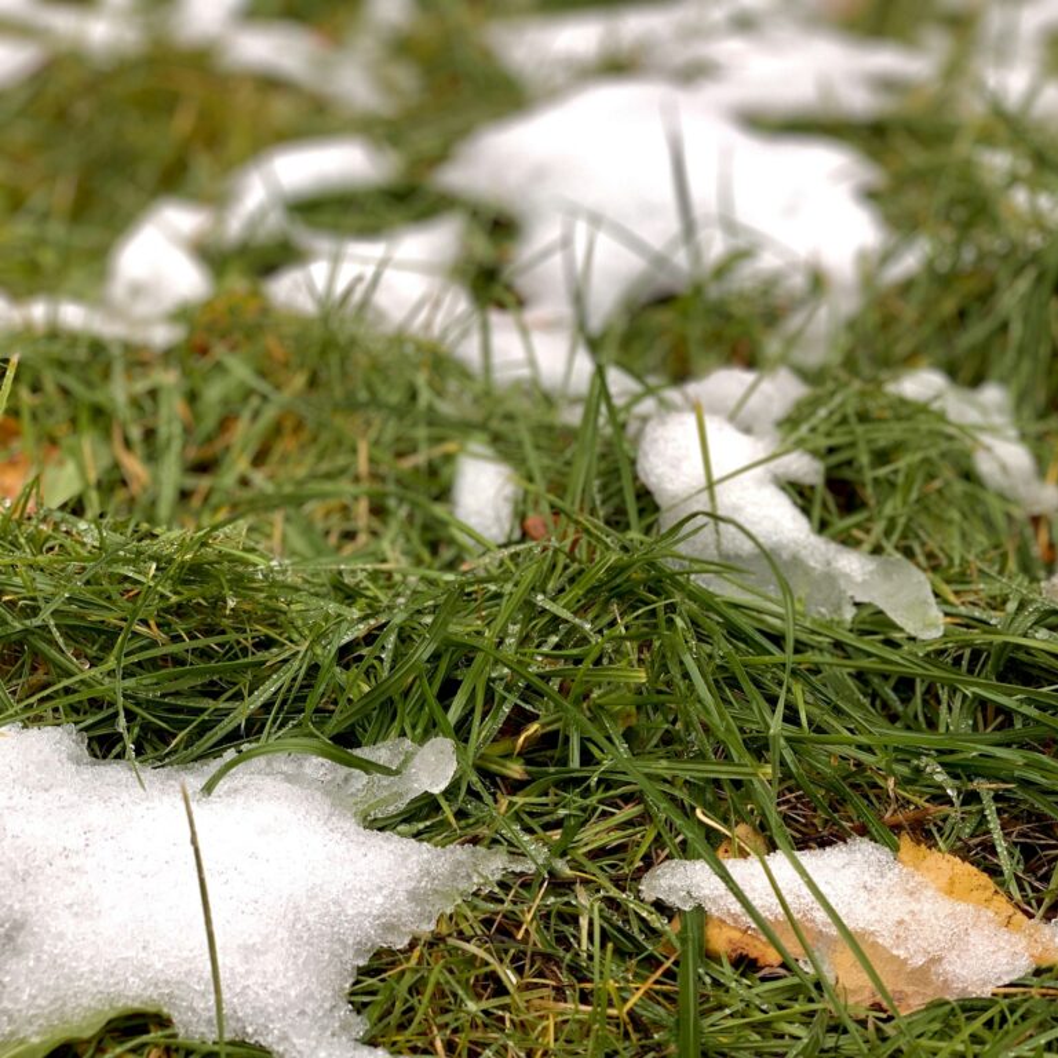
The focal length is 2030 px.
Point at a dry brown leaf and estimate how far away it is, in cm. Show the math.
Pixel: (880, 956)
Opposite edges: (706, 934), (1047, 929)
Apparent size = √((1047 − 706)² + (934 − 929)²) = 341 px
Actual size ≈ 7.0 cm
Depth = focal length × actual size ÷ apparent size = 2030 × 7.0 ÷ 341 = 41.7 cm
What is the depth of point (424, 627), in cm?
44.2
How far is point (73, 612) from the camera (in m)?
0.437
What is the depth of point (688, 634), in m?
0.444
